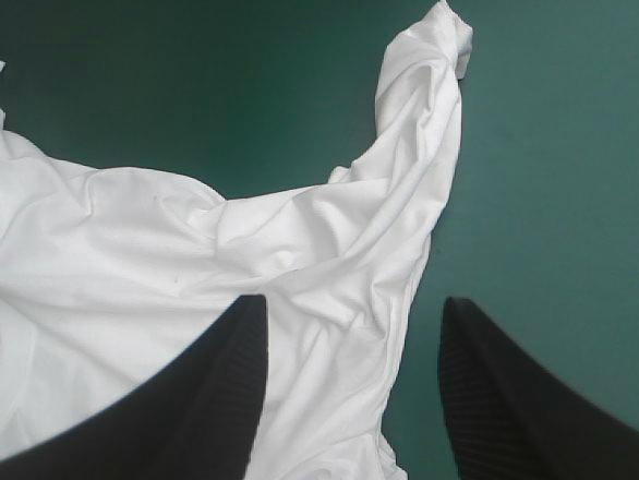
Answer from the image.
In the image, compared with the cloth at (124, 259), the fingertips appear lower.
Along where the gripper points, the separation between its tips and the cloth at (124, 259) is 26.3 centimetres.
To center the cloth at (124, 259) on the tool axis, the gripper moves 17.1 centimetres left and 11.9 centimetres down.
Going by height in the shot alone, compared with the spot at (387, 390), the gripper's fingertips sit higher.
